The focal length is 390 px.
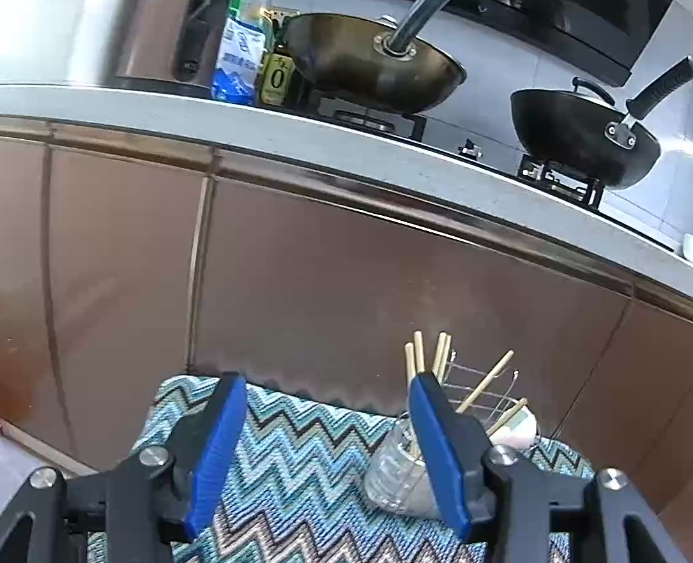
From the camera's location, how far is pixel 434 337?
47.0cm

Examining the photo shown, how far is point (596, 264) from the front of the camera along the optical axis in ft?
1.386

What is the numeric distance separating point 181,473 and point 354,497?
35.8cm

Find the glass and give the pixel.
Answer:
(395, 475)

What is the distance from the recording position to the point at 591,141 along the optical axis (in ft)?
1.720

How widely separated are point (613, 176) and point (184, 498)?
0.750 meters

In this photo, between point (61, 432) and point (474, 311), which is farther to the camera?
point (61, 432)

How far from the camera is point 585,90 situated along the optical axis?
0.599m

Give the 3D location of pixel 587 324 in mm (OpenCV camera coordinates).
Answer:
(327, 59, 456)

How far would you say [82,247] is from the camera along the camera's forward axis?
1.453 ft

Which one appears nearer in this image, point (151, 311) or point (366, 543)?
point (366, 543)

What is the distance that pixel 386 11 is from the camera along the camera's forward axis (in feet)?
2.615

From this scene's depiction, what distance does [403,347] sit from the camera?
0.477m

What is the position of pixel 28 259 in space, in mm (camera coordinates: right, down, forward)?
(-484, -32, 453)

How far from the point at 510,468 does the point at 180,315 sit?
47.2 cm

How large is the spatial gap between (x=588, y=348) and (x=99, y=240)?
0.680 meters

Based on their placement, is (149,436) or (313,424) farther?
(313,424)

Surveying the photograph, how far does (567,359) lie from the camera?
18.82 inches
